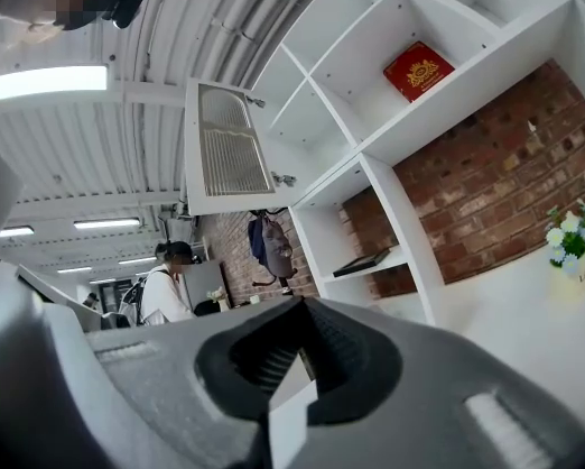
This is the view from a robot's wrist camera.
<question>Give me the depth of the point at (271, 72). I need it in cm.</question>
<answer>59.5 centimeters.</answer>
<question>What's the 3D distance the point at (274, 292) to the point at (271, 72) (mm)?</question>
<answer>1511 millimeters.</answer>
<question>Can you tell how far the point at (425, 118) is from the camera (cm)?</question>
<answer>27.2 centimeters.</answer>
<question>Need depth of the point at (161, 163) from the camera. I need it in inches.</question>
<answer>84.0 inches.</answer>
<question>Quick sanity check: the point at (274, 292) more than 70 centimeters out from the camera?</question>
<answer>Yes.</answer>
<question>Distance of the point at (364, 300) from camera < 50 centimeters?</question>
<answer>No.</answer>
